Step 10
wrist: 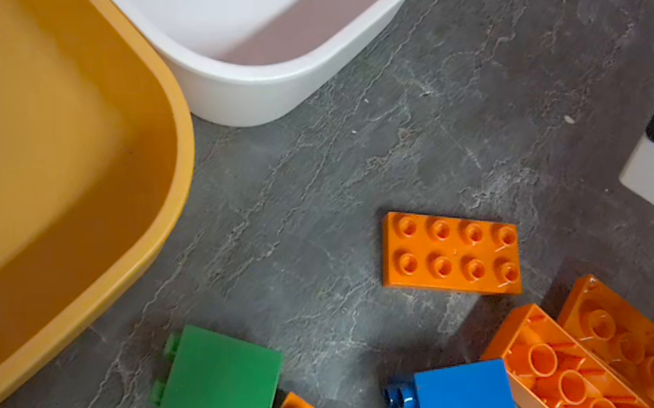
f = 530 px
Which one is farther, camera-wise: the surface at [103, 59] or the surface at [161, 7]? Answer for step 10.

It would be the surface at [161, 7].

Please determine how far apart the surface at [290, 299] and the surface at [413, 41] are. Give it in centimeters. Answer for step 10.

The distance is about 14.8 cm.

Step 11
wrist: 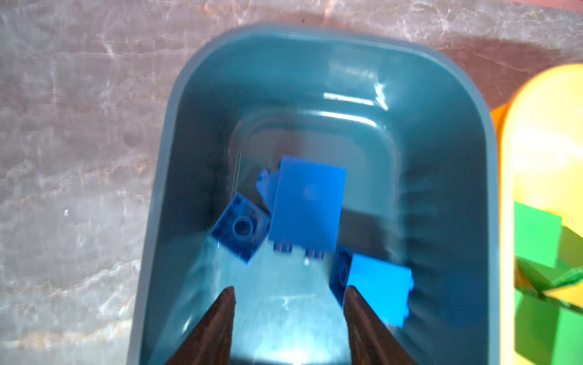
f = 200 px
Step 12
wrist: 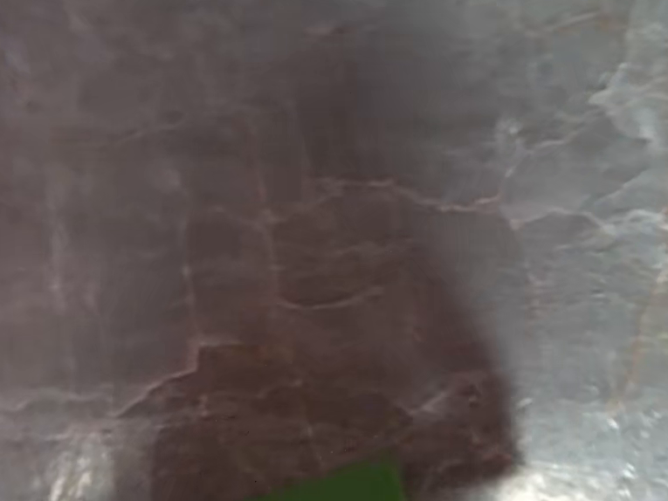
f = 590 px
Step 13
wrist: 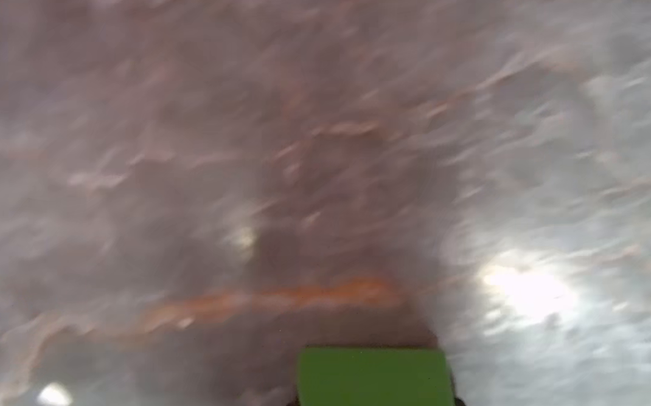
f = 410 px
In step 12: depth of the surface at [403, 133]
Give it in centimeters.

Somewhere near 10.0 cm.

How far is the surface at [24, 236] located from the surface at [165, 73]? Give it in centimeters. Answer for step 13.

Around 4.4 cm.

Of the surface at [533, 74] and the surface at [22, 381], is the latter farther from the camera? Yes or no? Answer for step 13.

Yes.

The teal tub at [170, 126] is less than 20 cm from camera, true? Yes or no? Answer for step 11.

Yes.

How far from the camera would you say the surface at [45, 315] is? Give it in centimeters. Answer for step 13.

Approximately 9.6 cm.

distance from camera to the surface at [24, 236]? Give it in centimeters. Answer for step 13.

Roughly 9.0 cm from the viewpoint.

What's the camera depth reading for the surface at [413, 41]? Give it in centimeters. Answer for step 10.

Looks like 29.0 cm.

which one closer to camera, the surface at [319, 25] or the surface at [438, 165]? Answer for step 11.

The surface at [438, 165] is nearer the lens.

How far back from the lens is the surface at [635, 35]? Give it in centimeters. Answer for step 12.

Somewhere near 9.9 cm.

